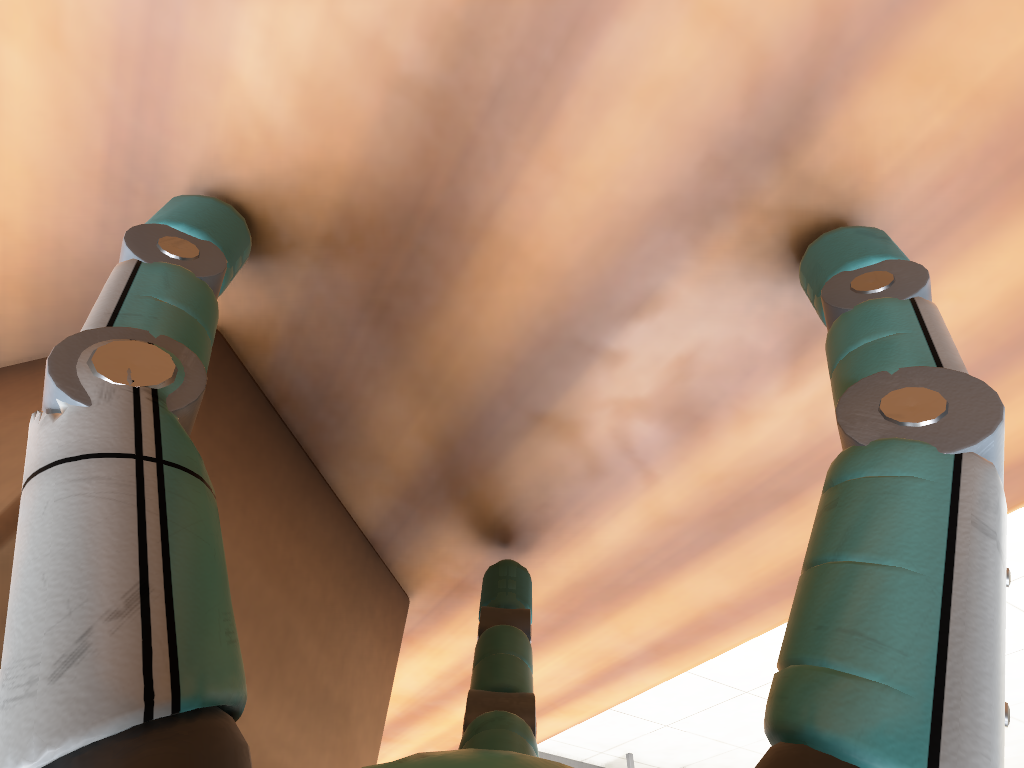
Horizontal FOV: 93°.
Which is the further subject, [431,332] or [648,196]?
[431,332]

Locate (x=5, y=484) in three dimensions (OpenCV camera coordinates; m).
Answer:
(-0.091, 0.018, 0.088)

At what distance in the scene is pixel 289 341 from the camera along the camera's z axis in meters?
0.14

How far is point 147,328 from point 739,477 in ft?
0.54

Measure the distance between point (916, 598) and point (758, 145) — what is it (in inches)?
3.55

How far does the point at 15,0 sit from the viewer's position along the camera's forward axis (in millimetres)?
91

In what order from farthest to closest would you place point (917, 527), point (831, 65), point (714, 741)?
point (714, 741), point (831, 65), point (917, 527)

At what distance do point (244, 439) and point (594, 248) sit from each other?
4.21 inches

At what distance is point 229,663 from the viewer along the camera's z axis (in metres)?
0.05

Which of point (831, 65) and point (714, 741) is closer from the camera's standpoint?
point (831, 65)

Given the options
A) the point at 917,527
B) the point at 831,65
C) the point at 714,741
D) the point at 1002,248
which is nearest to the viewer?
the point at 917,527

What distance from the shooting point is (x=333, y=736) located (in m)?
0.15

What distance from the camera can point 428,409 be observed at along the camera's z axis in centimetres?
15.0

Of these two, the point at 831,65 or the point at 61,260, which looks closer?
the point at 831,65

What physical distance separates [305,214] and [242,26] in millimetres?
36

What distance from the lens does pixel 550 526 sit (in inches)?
7.23

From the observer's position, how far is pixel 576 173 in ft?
0.35

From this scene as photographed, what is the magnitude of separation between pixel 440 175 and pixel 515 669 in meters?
0.13

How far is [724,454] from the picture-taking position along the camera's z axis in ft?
0.52

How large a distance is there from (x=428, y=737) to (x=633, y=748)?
9.552ft

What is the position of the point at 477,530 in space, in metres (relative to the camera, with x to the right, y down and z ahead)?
(-0.013, 0.056, 0.187)

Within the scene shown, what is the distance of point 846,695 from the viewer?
1.79 inches

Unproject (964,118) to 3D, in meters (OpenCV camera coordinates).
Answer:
(0.091, -0.054, 0.098)
